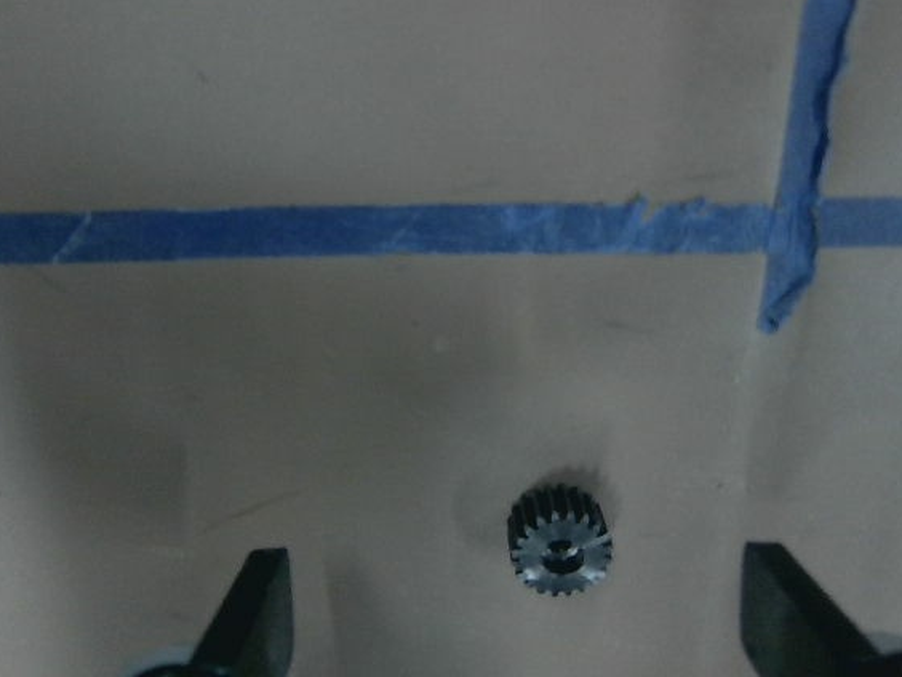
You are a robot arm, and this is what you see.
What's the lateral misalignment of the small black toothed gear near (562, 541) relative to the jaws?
1.1 centimeters to the right
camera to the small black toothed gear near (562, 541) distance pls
16.0 centimeters
